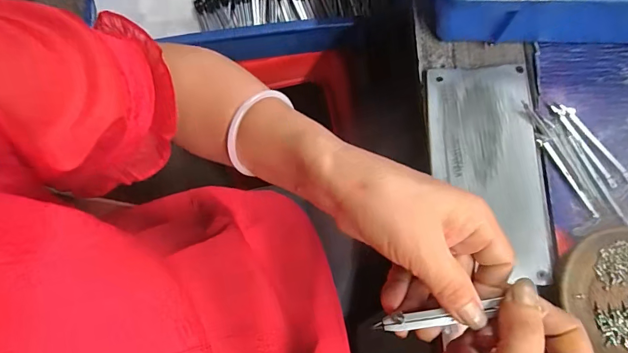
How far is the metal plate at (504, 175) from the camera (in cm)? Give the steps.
Edge pixels: (480, 68), (512, 280)
True size ≈ 19.3 cm
Size in pixels = √((512 - 480)² + (280 - 68)²) = 214 px
Focal length ≈ 370 px
Depth = focal length × true size / size in pixels = 370 × 19.3 / 214 = 33.4 cm
